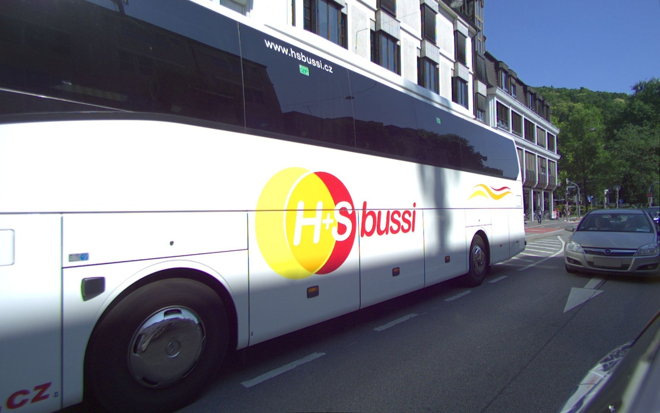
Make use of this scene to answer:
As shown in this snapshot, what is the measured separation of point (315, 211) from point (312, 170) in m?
0.44

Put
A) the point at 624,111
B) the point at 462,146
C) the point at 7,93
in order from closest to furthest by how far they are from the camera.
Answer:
the point at 7,93, the point at 462,146, the point at 624,111

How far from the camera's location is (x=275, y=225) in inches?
132

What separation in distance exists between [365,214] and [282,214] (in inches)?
51.8

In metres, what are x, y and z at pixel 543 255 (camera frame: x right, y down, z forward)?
(7.15, 1.67, 11.19)

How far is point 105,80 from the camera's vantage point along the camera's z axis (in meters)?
2.30

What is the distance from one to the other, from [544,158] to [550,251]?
33.7 m

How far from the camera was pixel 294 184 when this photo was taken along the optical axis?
11.6ft

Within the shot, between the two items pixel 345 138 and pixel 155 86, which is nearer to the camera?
pixel 155 86

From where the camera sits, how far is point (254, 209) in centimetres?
321

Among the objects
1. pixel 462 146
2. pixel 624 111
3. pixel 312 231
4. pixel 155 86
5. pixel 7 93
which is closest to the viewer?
pixel 7 93

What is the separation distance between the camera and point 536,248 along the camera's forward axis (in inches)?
537

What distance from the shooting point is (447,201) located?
234 inches

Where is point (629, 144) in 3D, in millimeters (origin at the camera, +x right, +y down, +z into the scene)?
(54525, -10102, 61185)

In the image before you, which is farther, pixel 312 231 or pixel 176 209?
pixel 312 231

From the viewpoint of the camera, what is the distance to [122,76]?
2.38 metres

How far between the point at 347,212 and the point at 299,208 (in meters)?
0.74

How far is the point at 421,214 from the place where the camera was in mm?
5303

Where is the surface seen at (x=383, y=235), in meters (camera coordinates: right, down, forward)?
(0.78, 0.42, 4.58)

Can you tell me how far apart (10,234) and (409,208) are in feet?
14.4

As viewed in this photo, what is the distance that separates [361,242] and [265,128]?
5.98 ft

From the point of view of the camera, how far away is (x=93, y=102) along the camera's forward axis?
232 cm

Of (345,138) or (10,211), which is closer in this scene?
(10,211)
